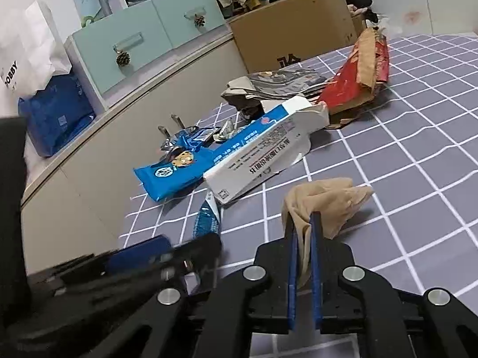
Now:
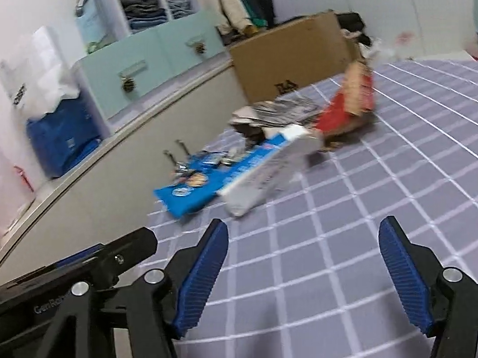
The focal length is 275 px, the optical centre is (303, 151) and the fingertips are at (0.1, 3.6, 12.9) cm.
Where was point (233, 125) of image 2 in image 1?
[226, 96]
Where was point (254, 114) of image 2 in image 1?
[250, 85]
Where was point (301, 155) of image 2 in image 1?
[304, 133]
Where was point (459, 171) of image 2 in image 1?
out of view
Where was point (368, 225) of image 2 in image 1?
[387, 224]
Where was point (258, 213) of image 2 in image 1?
[251, 201]
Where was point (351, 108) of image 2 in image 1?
[363, 79]
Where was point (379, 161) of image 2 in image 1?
[396, 143]
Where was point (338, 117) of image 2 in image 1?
[346, 89]
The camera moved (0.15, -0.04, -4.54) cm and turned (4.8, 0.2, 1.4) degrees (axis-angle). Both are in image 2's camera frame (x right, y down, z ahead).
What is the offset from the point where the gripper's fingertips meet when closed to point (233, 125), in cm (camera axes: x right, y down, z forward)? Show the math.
In image 1: (226, 96)
Lens distortion: small
With the camera's turn undone = (226, 96) rotated by (-4.8, -0.2, -1.4) degrees = (225, 121)
Disparity in x = 225 - 233 = -8 px, too small to triangulate
Estimated depth ≈ 35.7 cm
Right of the camera ≈ -9.3 cm
Down from the camera ≈ -3.6 cm
Offset = (right, down, depth) - fingertips = (-9.3, -3.6, 35.7) - (0.1, 3.6, 12.9) = (-9.4, -7.2, 22.8) cm
Would the fingertips close on that exact spot? no
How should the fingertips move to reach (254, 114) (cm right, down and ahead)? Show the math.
In image 1: (250, 85)
Lens distortion: small
With the camera's turn undone = (250, 85) rotated by (-4.8, -0.2, -1.4) degrees = (249, 110)
Disparity in x = 249 - 254 = -5 px, too small to triangulate
Estimated depth ≈ 36.2 cm
Right of the camera ≈ -6.6 cm
Down from the camera ≈ -5.0 cm
Offset = (right, down, depth) - fingertips = (-6.6, -5.0, 36.2) - (0.1, 3.6, 12.9) = (-6.7, -8.6, 23.3) cm
Would the fingertips close on that exact spot? no
